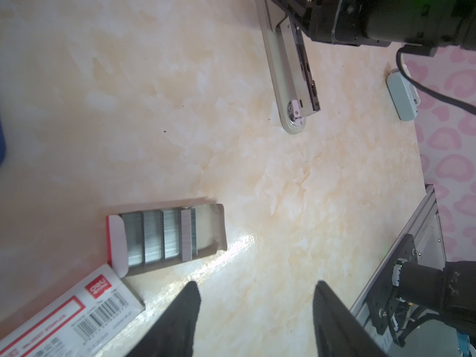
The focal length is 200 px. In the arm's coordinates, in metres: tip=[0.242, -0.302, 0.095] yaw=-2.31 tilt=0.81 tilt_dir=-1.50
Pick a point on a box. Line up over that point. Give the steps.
Box: pixel (73, 327)
Spot straight below the gripper: (195, 255)
Offset right in the picture ≈ -0.070 m
Offset up in the picture ≈ -0.027 m
Picture right, in the arm's axes = (cos(yaw), sin(yaw)) = (cos(-2.31), sin(-2.31)) = (-0.674, -0.739)
Picture up, in the arm's axes = (-sin(yaw), cos(yaw)) = (0.739, -0.674)
Move = offset right * picture right + offset up * picture up = -0.070 * (-0.674, -0.739) + (-0.027) * (0.739, -0.674) = (0.027, 0.070) m
Target = tip + move = (0.242, -0.302) + (0.027, 0.070) = (0.269, -0.232) m
Length of the move = sqrt(0.027^2 + 0.070^2) = 0.075 m
Lined up before the move (within 0.02 m)? 0.075 >= 0.02, so no
